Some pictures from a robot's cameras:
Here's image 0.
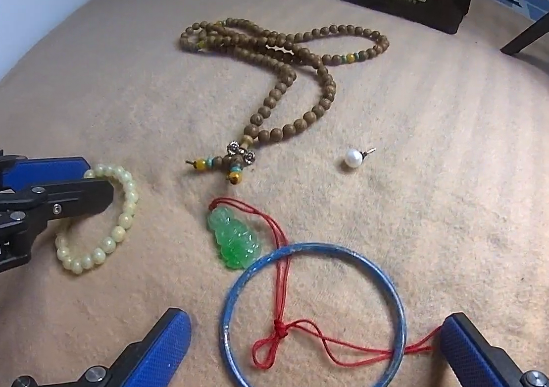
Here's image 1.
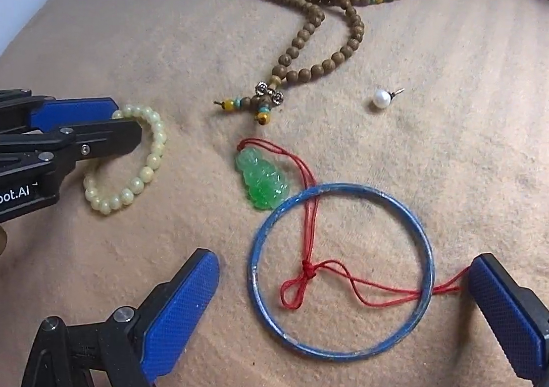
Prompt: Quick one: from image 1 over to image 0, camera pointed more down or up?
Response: up

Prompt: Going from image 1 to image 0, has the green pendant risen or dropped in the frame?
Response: dropped

